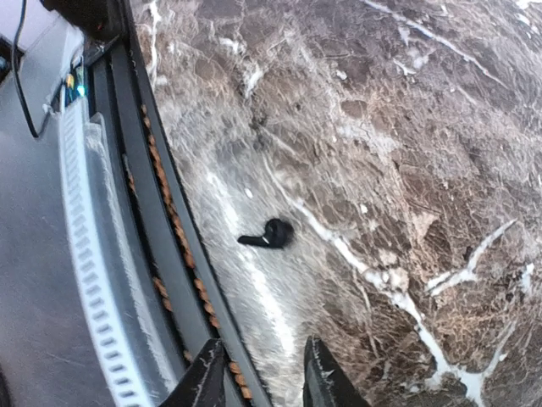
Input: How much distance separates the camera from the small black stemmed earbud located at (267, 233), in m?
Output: Approximately 0.166 meters
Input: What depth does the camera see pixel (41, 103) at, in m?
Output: Approximately 0.309 meters
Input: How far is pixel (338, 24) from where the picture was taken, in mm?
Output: Approximately 196 millimeters
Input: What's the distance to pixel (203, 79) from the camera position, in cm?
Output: Approximately 22.1 centimeters
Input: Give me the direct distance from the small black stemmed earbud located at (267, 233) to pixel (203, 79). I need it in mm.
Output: Approximately 141 millimeters
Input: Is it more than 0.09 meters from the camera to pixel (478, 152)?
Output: Yes
